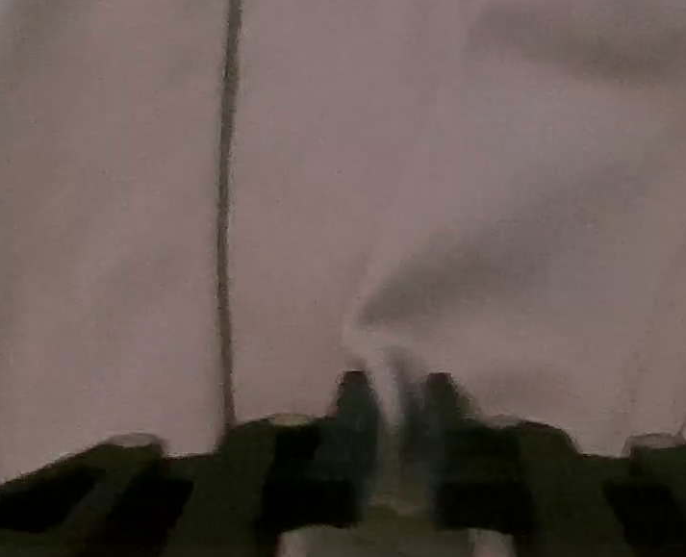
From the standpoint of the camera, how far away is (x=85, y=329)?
0.167 meters

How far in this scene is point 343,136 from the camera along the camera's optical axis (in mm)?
187

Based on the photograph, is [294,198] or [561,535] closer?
[561,535]

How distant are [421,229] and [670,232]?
6.7 cm

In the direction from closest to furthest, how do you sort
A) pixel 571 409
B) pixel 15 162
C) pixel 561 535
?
pixel 561 535 → pixel 571 409 → pixel 15 162

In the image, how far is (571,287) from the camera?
0.542 feet

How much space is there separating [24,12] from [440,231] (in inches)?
5.36

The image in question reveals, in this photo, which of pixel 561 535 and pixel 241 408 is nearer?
pixel 561 535

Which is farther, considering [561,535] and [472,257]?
[472,257]

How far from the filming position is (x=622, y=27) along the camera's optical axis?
18.1cm

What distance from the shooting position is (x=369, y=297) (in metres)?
0.161

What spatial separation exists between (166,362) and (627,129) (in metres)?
0.134

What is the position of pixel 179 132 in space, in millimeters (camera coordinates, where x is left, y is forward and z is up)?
(44, 184, 38)

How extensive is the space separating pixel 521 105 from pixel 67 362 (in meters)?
0.133

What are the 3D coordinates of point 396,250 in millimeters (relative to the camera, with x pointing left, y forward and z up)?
(-12, 163, 6)

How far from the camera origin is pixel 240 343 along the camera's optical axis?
16.8cm

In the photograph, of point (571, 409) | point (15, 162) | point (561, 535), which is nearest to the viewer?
point (561, 535)

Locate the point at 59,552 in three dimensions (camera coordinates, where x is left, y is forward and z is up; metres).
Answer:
(0.030, 0.068, -0.029)

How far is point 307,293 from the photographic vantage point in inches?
6.81

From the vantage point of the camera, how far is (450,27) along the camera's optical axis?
0.198 metres

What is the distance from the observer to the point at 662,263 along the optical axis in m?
0.169

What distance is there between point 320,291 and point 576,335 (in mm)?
62

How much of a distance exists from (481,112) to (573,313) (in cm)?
5.8
